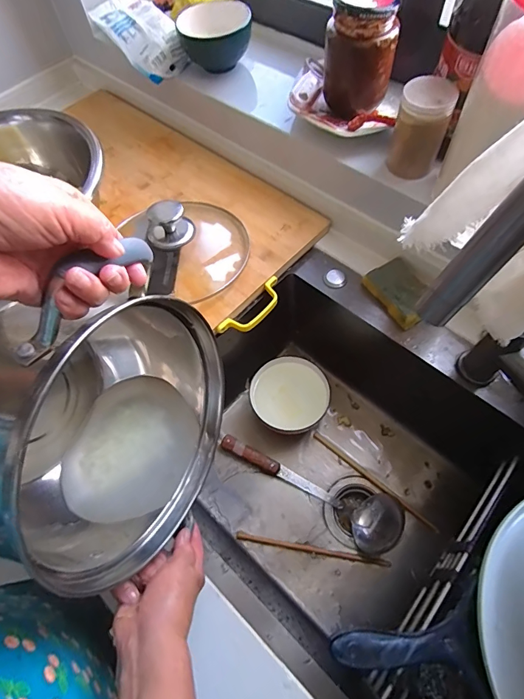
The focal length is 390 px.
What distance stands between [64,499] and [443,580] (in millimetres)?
420

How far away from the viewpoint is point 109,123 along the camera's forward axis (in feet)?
2.651

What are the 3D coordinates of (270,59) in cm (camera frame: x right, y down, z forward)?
(1.8, -58.6, 79.2)

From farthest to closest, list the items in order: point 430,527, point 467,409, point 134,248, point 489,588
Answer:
1. point 467,409
2. point 430,527
3. point 489,588
4. point 134,248

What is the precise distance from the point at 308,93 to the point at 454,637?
715 mm

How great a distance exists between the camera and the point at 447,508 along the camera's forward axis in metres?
0.640

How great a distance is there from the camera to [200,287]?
0.590 m

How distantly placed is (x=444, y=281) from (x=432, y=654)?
14.65 inches

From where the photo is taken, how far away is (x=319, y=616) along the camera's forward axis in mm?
570

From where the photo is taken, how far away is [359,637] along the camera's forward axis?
1.283 ft

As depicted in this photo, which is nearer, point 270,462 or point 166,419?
point 166,419

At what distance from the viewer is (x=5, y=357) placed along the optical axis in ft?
0.943

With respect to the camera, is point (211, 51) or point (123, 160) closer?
point (211, 51)

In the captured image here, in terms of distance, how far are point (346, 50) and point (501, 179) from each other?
457 mm

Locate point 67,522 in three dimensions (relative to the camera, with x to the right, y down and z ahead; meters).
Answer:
(-0.196, 0.174, 0.395)

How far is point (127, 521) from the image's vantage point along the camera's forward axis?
40.1 cm

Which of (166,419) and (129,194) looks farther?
(129,194)

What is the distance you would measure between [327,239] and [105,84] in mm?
699

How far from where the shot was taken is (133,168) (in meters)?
0.731

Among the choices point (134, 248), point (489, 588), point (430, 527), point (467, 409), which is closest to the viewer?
point (134, 248)

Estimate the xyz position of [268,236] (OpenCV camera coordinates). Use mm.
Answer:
(11, -183, 634)

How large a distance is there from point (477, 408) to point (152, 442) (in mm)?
558

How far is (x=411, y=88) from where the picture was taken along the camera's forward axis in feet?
1.552
